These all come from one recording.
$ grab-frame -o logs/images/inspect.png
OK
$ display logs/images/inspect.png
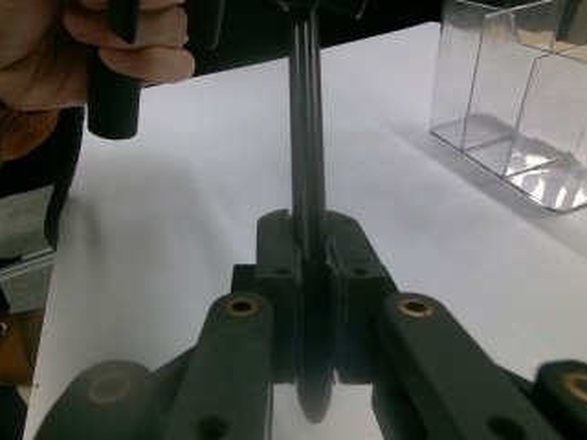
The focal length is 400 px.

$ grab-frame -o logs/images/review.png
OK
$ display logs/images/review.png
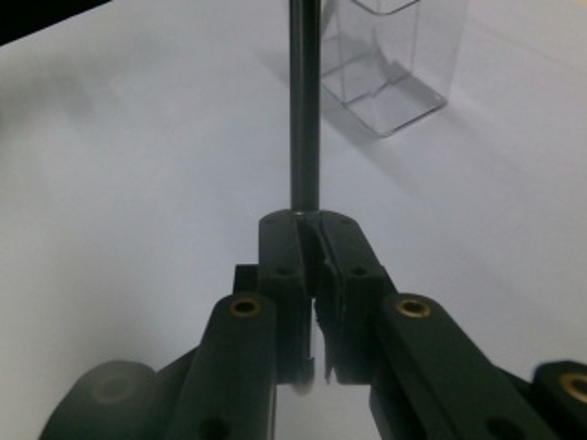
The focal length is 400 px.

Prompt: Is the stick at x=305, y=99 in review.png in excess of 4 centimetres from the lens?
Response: yes

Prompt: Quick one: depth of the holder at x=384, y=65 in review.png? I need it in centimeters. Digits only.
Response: 22.8

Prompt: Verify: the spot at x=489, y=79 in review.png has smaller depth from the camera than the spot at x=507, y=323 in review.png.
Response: no

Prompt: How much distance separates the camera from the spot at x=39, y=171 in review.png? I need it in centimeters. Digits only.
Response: 31.0

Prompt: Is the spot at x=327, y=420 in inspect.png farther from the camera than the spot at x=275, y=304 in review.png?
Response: yes

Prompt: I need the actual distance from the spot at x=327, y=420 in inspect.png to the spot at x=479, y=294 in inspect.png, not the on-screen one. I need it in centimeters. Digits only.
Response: 9.9

